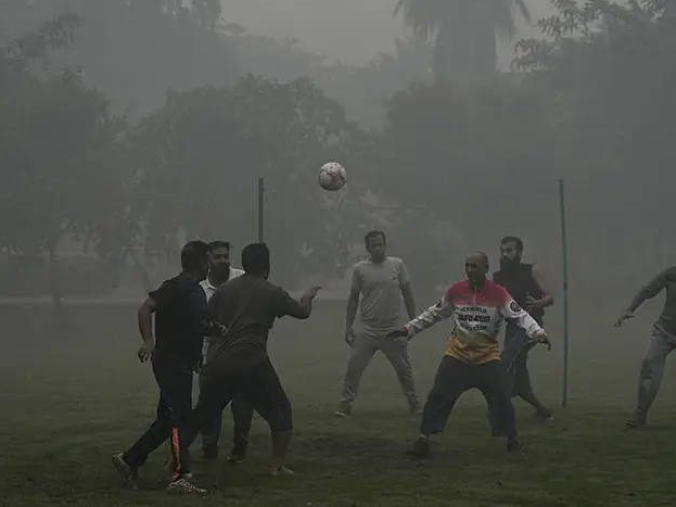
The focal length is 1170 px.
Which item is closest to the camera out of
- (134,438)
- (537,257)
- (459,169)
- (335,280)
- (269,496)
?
(269,496)

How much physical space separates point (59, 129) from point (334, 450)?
822 inches

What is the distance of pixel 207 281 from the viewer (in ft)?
34.3

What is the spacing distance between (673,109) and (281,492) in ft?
107

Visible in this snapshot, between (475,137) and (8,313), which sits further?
(475,137)

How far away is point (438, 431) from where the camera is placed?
974 cm

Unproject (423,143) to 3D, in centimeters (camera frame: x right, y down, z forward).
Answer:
(287, -367, 3900)

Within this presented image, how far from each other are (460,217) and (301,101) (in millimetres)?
7728

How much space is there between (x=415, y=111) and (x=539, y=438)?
1147 inches

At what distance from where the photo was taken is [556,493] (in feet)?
27.2

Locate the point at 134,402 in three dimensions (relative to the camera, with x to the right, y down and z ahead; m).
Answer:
(-2.50, 1.82, 14.44)

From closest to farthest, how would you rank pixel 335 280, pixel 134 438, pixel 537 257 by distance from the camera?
pixel 134 438, pixel 537 257, pixel 335 280

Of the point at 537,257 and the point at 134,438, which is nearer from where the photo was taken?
the point at 134,438

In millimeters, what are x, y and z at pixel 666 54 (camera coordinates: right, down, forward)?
(10879, -6573, 38318)

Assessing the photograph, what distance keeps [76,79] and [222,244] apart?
845 inches

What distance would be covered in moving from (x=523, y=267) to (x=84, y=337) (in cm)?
2013

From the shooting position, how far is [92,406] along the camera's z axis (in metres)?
14.1

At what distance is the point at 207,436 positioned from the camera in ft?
31.8

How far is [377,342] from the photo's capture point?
40.6ft

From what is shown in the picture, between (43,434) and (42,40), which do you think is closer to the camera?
(43,434)

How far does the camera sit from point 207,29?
179 ft

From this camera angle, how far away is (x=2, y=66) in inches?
1195

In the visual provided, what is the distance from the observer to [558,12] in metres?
42.9
